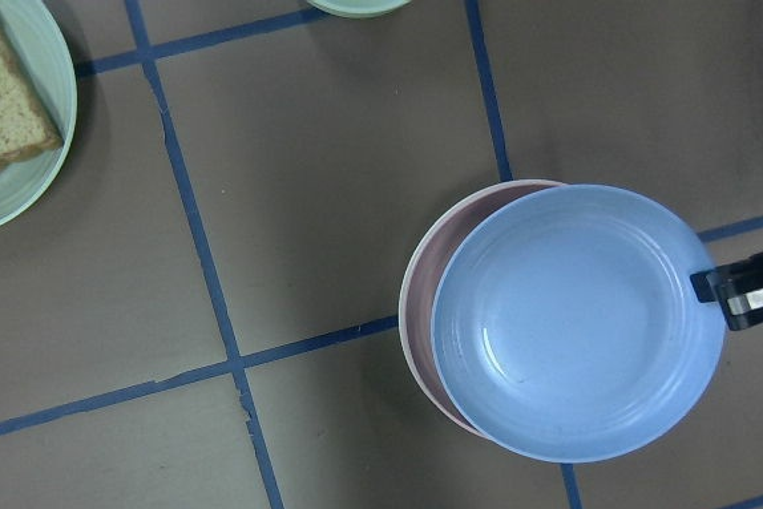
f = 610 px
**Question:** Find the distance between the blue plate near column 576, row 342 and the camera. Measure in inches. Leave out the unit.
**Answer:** 17.4

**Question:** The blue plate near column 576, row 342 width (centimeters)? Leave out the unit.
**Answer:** 18.3

